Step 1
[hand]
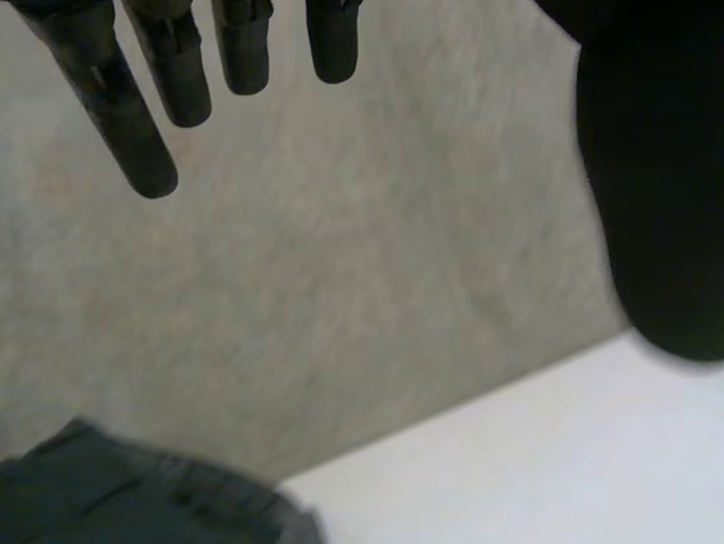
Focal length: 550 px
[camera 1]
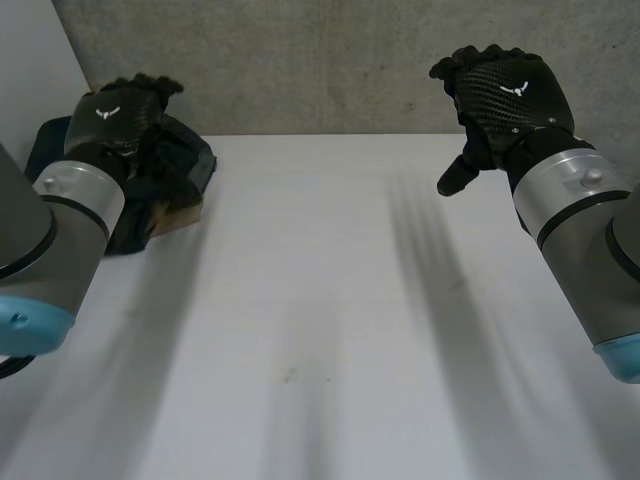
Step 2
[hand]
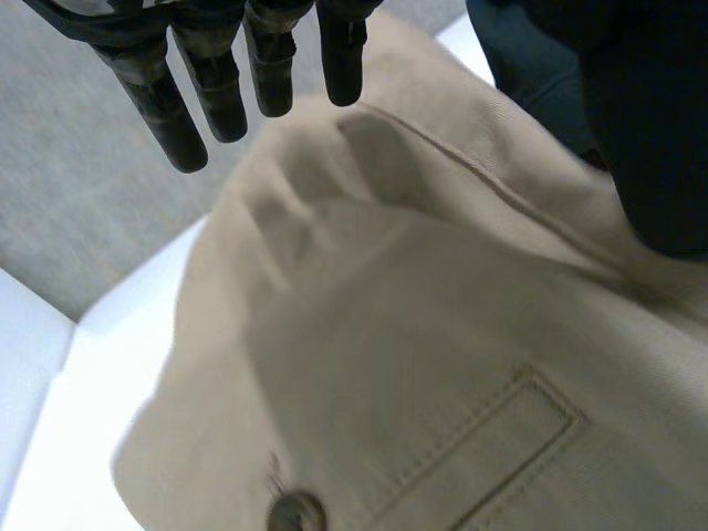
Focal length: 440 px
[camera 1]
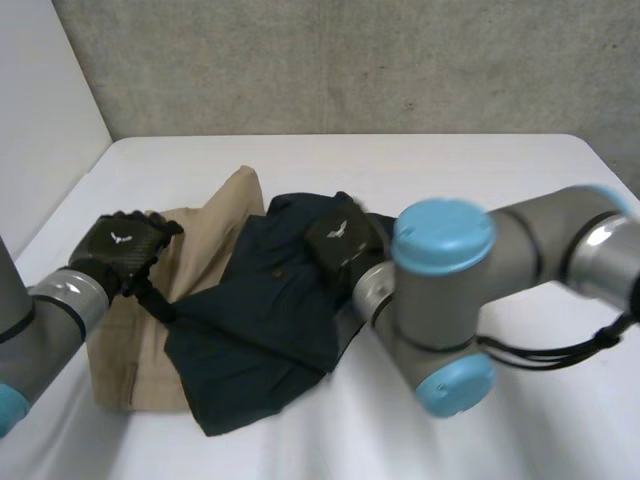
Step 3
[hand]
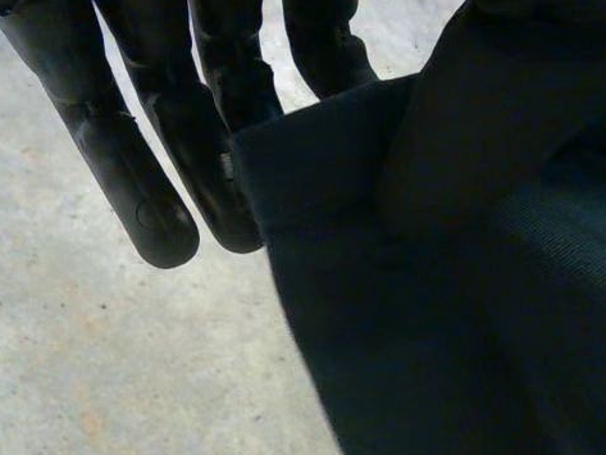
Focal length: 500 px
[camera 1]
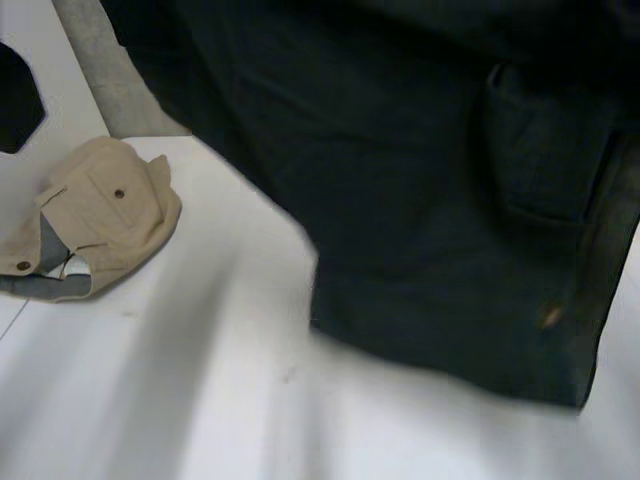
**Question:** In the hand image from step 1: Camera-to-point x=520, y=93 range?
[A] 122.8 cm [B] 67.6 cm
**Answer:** [B]

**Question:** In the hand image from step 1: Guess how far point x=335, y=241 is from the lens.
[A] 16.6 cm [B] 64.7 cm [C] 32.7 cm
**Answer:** [B]

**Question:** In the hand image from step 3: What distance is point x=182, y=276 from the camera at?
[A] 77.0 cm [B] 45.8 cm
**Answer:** [A]

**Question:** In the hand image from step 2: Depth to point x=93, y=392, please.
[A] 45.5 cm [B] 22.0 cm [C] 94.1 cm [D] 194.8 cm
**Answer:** [A]

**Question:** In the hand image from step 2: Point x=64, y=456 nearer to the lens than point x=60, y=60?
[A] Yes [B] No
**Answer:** [A]

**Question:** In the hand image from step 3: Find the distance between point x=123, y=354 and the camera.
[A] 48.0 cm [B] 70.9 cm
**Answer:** [B]

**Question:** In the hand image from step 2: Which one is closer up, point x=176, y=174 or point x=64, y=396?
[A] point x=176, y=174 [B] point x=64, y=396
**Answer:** [B]

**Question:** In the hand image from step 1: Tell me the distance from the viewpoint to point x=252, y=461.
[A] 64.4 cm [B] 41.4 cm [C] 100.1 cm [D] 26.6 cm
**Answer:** [A]

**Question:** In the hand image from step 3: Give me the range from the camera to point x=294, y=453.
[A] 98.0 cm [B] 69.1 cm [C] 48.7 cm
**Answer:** [B]

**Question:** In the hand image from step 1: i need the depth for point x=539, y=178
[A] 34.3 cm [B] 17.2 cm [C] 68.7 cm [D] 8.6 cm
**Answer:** [C]

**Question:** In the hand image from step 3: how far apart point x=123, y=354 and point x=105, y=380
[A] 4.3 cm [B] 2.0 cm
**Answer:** [A]

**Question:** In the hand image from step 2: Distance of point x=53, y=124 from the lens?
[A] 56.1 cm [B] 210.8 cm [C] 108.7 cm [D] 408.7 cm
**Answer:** [A]

